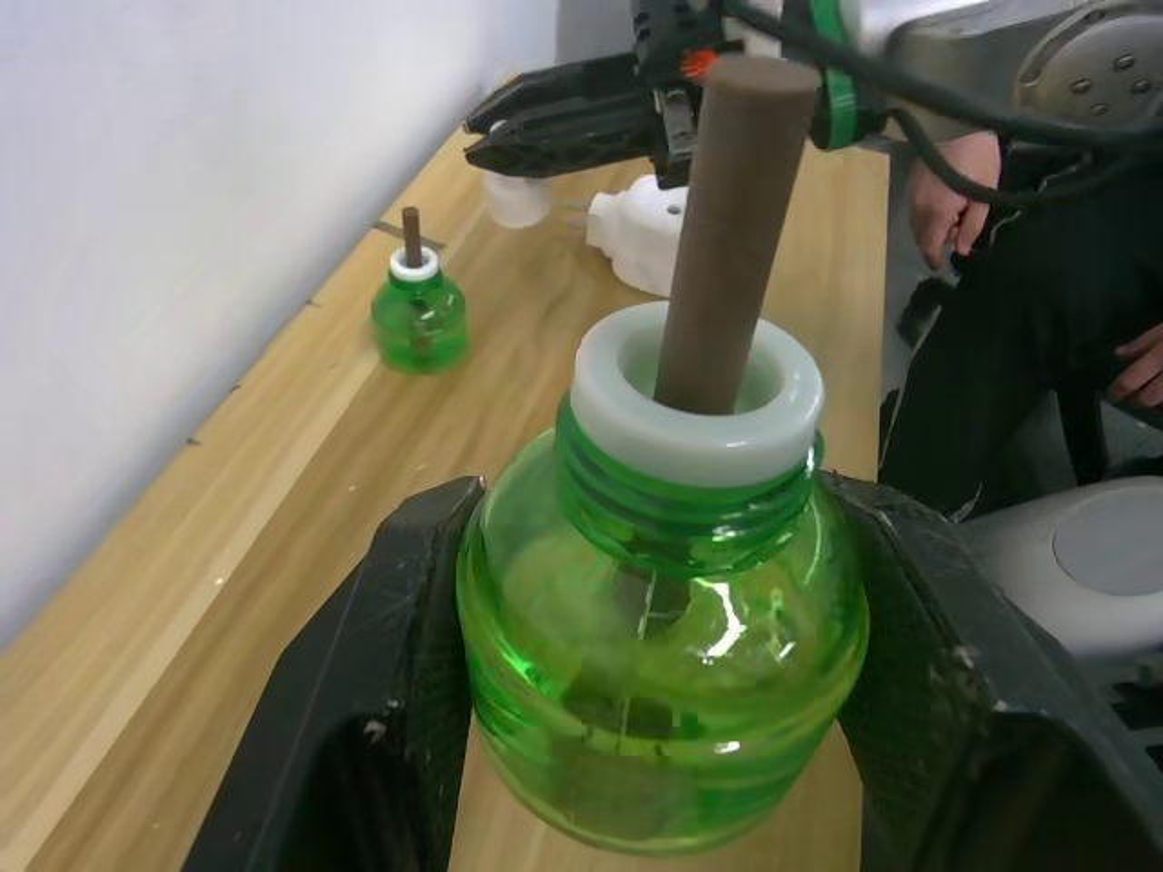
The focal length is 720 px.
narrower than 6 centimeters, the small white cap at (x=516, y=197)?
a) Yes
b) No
a)
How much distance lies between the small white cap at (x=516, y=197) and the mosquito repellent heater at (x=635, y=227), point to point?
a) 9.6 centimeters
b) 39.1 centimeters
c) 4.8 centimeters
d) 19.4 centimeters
a)
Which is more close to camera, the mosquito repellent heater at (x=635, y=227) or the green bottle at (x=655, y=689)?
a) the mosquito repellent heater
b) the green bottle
b)
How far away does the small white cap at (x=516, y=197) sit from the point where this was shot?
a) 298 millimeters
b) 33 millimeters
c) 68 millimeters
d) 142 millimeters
a)
